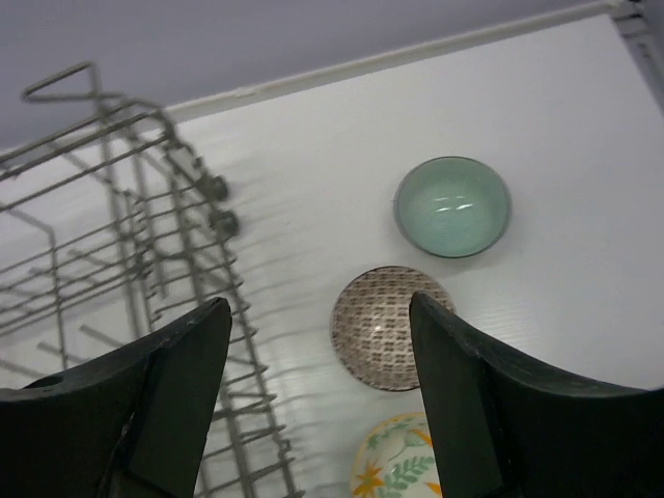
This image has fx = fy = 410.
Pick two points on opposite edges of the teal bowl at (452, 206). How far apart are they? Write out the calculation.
True size ≈ 11.5 cm
Opposite edges: (393, 207), (512, 207)
Apparent size = 512 - 393 = 119 px
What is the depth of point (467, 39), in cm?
54.3
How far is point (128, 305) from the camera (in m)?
0.477
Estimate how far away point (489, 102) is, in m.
0.504
